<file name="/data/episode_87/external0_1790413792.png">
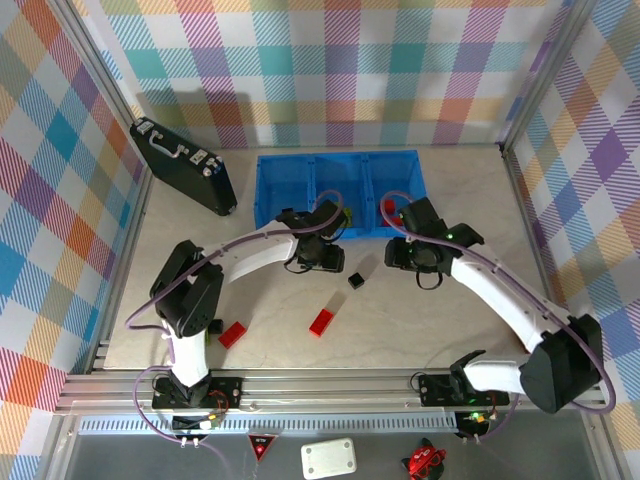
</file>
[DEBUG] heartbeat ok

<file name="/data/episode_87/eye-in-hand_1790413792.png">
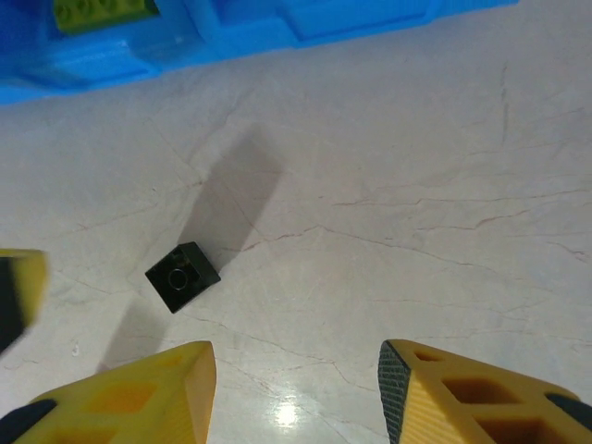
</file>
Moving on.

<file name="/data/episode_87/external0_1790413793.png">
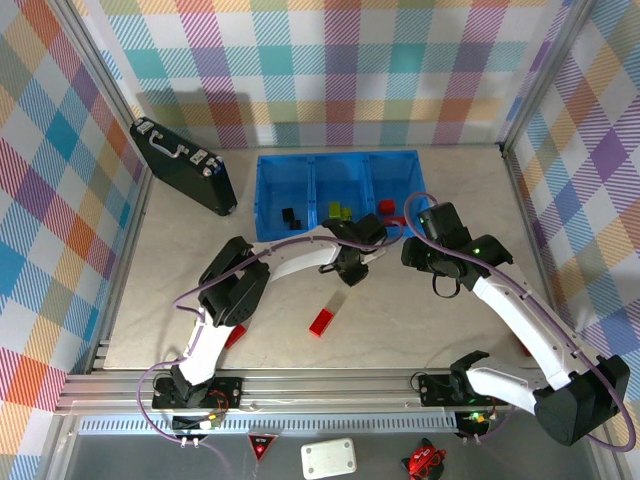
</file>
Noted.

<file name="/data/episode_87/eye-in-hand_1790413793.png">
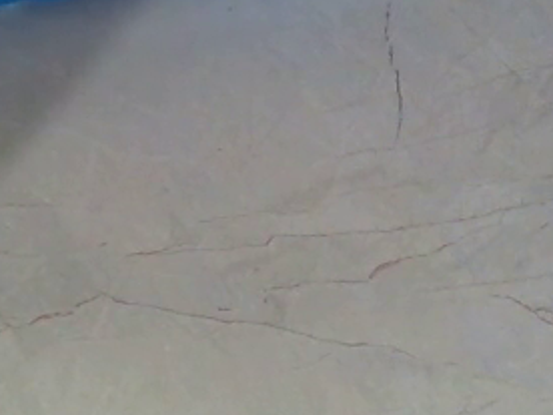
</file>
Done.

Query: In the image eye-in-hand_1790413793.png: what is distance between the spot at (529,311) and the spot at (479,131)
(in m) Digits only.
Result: 0.060
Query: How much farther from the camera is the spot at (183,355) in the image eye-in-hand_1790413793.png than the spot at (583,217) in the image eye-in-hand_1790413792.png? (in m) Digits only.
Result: 0.070
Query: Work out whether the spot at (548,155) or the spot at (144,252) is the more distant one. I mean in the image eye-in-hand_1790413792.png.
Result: spot at (144,252)
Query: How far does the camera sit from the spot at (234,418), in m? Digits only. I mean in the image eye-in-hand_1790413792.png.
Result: 0.244
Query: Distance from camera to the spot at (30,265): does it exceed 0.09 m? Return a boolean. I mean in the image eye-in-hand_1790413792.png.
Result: True
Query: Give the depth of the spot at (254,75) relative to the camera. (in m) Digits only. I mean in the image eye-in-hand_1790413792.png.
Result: 0.228
